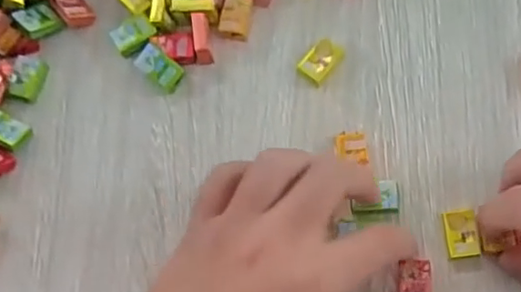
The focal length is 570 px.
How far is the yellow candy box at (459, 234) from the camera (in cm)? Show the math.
Edge pixels: (458, 209), (466, 258)
Actual span ~ 2.6 cm
Span in pixels = sqrt((466 - 458)**2 + (258 - 209)**2) = 50 px
Depth = focal length * actual span / span in pixels = 570 * 2.6 / 50 = 29.6 cm
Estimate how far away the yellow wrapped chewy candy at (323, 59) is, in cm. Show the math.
Edge pixels: (335, 43), (305, 78)
Actual span ~ 2.7 cm
Span in pixels = sqrt((335 - 305)**2 + (78 - 43)**2) = 46 px
Depth = focal length * actual span / span in pixels = 570 * 2.7 / 46 = 33.5 cm
